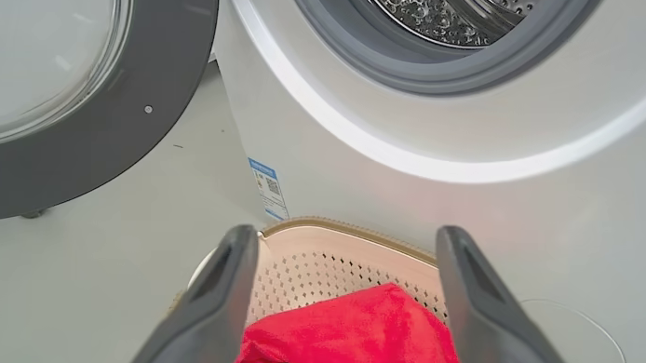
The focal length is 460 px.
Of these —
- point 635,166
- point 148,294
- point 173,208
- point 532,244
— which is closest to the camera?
point 635,166

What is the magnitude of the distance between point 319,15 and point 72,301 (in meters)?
0.563

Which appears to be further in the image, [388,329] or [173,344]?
[388,329]

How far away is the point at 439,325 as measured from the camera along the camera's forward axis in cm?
42.7

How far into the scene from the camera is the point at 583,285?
360mm

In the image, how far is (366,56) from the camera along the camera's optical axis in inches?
16.68

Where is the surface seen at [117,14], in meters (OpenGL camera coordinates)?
(-0.180, 0.145, -0.418)

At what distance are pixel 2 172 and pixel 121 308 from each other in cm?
31.0

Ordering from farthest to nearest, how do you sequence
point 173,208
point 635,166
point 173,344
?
point 173,208
point 635,166
point 173,344

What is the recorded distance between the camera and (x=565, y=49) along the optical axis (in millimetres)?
310

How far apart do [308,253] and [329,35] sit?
232 millimetres

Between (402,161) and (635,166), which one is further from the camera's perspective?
(402,161)

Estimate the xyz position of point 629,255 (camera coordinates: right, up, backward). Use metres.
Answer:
(0.222, -0.053, -0.321)

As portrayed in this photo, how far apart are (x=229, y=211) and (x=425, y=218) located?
45.0cm

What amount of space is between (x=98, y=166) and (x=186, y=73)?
0.129 metres

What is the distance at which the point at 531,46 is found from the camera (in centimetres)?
31.9

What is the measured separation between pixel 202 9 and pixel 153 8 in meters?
0.050

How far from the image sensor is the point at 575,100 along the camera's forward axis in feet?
1.041

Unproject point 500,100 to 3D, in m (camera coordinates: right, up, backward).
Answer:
(0.136, 0.062, -0.359)

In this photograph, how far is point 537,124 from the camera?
1.129 feet

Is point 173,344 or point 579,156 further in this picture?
point 579,156

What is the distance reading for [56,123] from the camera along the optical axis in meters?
0.422

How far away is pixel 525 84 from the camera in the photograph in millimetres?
339
